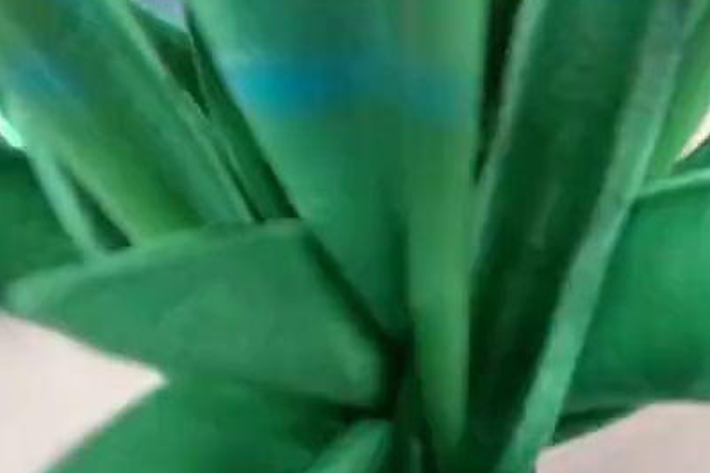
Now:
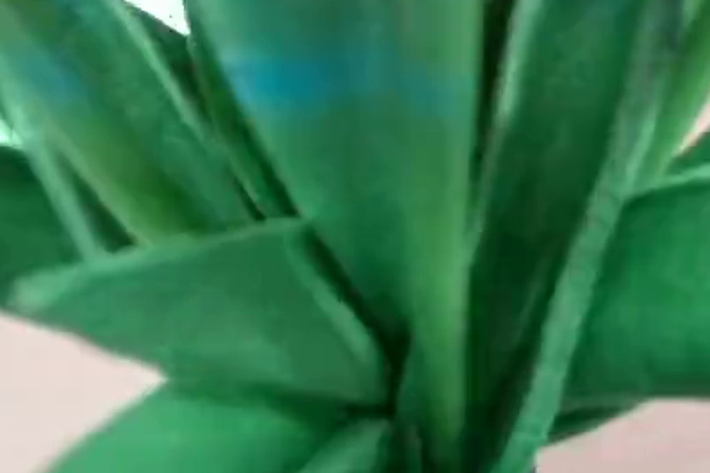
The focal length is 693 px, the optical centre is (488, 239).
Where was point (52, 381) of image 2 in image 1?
[44, 442]
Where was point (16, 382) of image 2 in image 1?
[5, 451]
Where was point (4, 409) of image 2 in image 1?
out of view
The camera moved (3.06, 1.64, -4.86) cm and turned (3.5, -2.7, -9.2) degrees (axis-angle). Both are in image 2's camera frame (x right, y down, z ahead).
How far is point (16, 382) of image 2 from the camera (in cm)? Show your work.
In image 1: (5, 451)
Lens distortion: too large to triangulate
Depth ≈ 63.5 cm
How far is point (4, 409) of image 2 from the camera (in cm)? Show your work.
In image 1: out of view, so can't triangulate
Depth ≈ 62.6 cm
